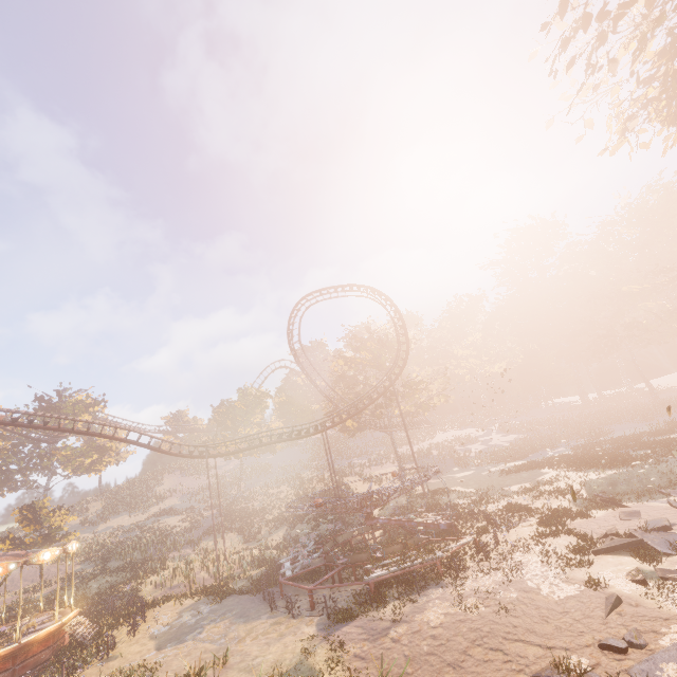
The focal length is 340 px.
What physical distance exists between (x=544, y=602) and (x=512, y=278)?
241ft

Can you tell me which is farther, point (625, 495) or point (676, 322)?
point (676, 322)

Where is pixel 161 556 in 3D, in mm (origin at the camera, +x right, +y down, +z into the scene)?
(-16317, 20116, 31172)

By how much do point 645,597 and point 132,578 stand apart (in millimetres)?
32719

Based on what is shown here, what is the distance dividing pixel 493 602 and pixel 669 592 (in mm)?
5223

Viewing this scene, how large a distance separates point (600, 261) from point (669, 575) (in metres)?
65.3

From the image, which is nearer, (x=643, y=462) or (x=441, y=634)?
(x=441, y=634)

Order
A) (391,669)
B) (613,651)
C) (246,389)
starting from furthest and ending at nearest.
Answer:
1. (246,389)
2. (391,669)
3. (613,651)

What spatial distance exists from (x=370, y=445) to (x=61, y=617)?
55545 millimetres

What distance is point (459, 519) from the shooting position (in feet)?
77.4

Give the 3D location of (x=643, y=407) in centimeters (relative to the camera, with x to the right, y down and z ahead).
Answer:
(4595, 1043, 5097)

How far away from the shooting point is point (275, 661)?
11.8 m

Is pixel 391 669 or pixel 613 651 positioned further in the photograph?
pixel 391 669

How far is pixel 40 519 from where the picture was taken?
1209 inches

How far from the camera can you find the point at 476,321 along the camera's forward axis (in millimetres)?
72062

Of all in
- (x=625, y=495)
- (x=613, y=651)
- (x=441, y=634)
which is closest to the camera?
(x=613, y=651)

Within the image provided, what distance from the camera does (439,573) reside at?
15164 mm

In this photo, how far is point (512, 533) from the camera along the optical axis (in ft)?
59.9

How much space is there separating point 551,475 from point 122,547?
44.1 meters

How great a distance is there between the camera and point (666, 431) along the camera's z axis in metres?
32.7

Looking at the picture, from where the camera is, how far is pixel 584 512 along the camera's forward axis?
19047mm

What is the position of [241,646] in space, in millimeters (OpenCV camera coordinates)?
(-3941, 12554, 13781)

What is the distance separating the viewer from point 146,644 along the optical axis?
16219 millimetres
